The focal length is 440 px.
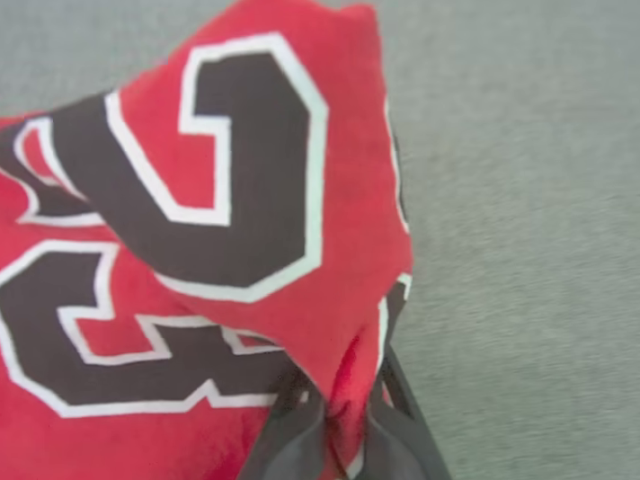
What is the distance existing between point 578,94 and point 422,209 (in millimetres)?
109

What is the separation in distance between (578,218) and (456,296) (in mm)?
69

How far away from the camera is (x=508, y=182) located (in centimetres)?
19.9

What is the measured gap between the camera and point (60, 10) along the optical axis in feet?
0.823

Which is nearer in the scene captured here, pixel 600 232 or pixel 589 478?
pixel 589 478

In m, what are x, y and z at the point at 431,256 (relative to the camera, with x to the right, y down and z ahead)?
(0.046, 0.007, 0.182)

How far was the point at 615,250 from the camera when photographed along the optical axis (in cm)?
18.5

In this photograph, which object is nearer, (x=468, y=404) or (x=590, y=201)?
(x=468, y=404)

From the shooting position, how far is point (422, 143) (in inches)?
8.17

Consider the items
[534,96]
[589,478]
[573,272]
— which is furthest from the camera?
[534,96]

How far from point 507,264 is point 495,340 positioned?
0.033 metres

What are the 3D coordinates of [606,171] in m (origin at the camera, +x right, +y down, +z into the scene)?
(0.132, -0.032, 0.203)

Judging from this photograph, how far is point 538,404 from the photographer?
156mm

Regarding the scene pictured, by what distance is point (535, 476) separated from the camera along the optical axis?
0.478ft

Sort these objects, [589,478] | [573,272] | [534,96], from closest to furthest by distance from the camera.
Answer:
[589,478], [573,272], [534,96]

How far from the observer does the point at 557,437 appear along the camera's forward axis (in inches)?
5.97

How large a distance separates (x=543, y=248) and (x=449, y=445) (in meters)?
0.092

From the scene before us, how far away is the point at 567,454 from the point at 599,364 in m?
0.038

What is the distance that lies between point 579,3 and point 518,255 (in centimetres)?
17.0

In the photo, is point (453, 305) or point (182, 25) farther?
point (182, 25)

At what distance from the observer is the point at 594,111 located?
220 mm

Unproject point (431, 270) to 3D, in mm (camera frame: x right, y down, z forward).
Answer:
(46, 12, 179)

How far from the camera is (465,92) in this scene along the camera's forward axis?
223 mm
